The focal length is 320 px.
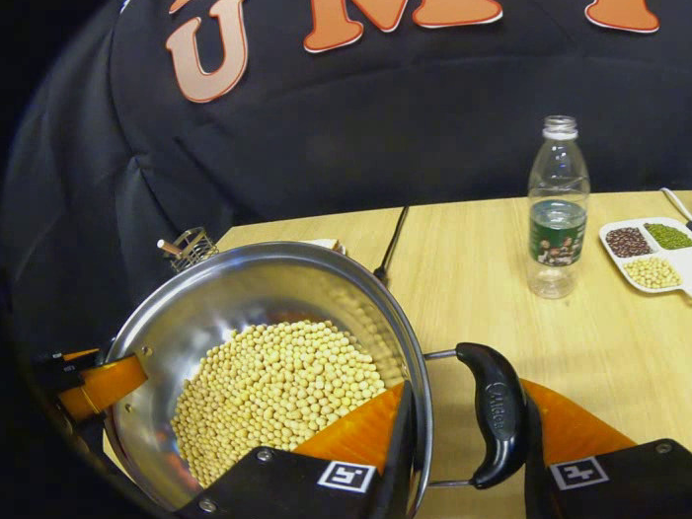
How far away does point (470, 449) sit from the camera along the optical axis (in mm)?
211

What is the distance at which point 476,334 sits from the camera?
1.023 feet

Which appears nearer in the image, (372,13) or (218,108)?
(372,13)

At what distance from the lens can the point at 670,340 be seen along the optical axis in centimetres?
18.2

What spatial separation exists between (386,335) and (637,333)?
27.1 cm

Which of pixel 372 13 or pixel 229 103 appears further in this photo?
pixel 229 103

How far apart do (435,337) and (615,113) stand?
554mm

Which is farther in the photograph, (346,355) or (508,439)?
(346,355)

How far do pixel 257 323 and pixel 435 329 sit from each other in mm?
196

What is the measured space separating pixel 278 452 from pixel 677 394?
1.057ft

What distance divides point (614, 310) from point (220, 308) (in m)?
0.402

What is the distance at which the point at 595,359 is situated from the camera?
22.1 centimetres

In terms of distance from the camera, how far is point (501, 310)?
0.324m

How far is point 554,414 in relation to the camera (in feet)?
0.279

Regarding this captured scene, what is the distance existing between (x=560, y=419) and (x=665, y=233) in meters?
0.421

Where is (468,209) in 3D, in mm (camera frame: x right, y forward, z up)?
(214, 523, 101)

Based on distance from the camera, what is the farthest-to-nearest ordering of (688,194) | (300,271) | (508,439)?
1. (688,194)
2. (300,271)
3. (508,439)

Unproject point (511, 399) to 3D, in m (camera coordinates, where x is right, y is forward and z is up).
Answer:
(0.060, 0.102, -0.065)

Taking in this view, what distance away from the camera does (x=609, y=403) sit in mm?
181

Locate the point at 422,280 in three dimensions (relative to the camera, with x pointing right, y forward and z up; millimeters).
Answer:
(102, 412, -32)

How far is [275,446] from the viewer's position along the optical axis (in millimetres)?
177

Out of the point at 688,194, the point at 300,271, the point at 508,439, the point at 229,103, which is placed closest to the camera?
the point at 508,439

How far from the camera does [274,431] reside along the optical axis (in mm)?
186
